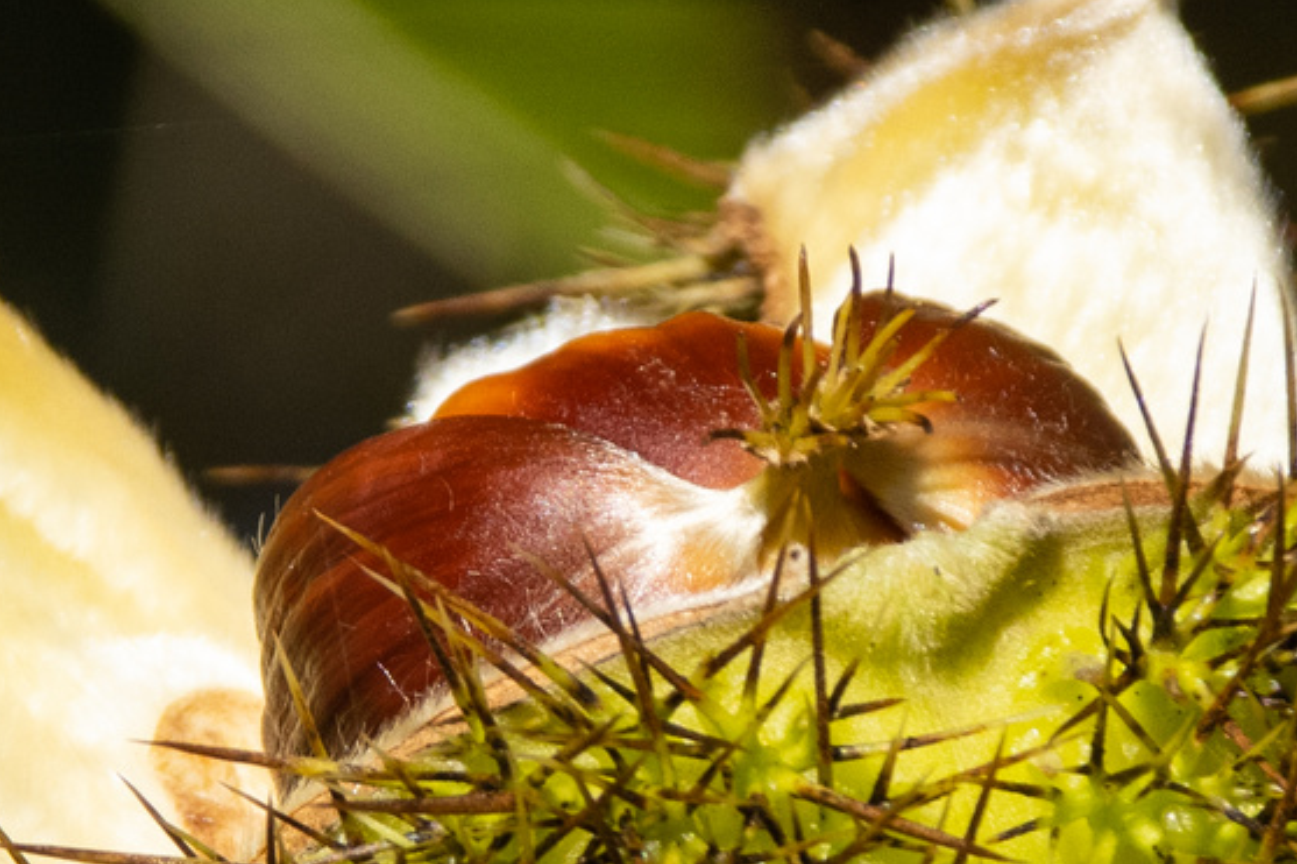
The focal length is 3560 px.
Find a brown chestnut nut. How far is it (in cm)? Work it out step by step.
Pixel: (657, 492)
Edge pixels: (257, 606), (1069, 371)
Apparent span = √((1069 - 257)² + (606 - 371)²) = 845 px
Real span ≈ 2.7 cm
Distance from the camera = focal length · real span / apparent span = 3560 · 2.7 / 845 = 11.4 cm
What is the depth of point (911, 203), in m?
0.145
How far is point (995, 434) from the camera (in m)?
0.115
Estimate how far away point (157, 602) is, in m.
0.146
